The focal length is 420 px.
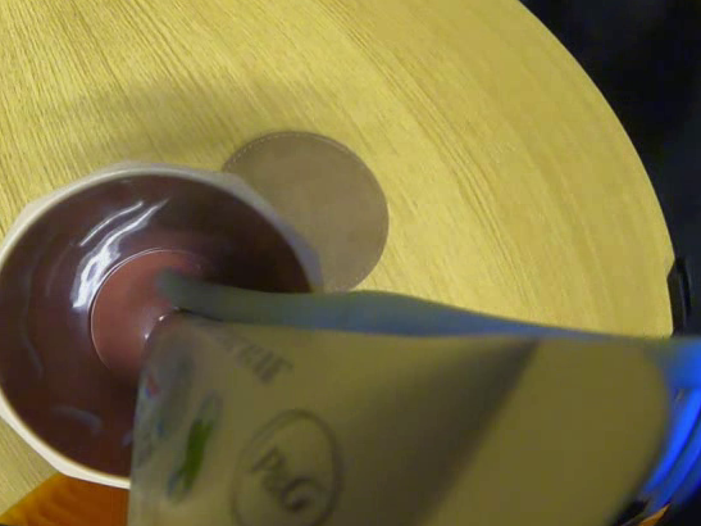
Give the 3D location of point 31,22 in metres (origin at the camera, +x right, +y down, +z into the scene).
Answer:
(-0.218, -0.222, 0.192)

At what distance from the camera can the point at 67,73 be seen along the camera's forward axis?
0.206 m

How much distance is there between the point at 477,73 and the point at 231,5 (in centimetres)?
23.5

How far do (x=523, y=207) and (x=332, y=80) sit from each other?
206 millimetres

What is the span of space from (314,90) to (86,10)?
19.4cm

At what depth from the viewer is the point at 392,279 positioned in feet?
0.900

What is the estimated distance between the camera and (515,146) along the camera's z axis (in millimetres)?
356

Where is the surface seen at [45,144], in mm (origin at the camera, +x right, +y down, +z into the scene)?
(-188, -92, 199)

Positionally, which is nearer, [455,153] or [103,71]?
[103,71]

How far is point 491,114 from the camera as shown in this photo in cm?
34.7

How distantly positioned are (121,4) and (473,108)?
12.18 inches

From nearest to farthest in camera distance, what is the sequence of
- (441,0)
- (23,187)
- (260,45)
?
(23,187), (260,45), (441,0)

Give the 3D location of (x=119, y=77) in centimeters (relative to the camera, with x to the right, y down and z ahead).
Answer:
(-14.5, -14.9, 22.2)

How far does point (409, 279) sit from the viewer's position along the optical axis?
0.281 m

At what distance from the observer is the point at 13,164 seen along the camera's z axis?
189 mm

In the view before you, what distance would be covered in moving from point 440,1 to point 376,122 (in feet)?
0.770

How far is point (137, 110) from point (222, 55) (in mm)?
79

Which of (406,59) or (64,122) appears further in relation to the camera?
(406,59)

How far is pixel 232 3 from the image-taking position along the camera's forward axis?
0.260 metres

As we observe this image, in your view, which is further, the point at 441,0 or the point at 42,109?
the point at 441,0

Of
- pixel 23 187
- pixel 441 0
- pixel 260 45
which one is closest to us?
pixel 23 187

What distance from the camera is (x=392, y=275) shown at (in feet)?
0.902

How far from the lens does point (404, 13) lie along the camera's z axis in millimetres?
329
